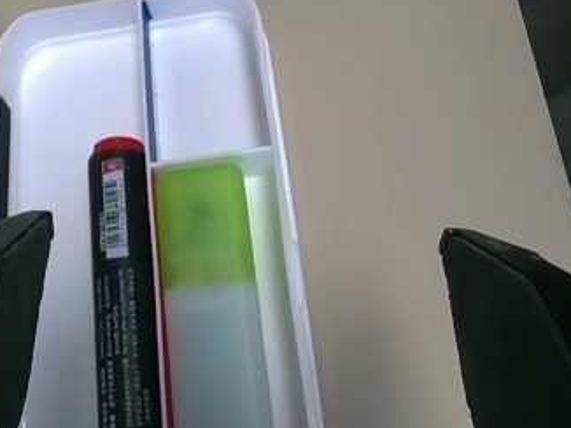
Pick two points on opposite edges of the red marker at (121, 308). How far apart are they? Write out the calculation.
Real size ≈ 1.7 cm
Opposite edges: (95, 310), (156, 307)
Size in the image = √((156 - 95)² + (310 - 307)²) = 61 px
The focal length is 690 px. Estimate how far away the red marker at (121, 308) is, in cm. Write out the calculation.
Distance = focal length · real size / size in the image = 690 · 1.7 / 61 = 19.2 cm
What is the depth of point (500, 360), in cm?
10.0
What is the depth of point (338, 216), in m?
0.204
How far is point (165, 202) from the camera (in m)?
0.199
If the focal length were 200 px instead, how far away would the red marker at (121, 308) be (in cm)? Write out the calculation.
Distance = focal length · real size / size in the image = 200 · 1.7 / 61 = 5.6 cm
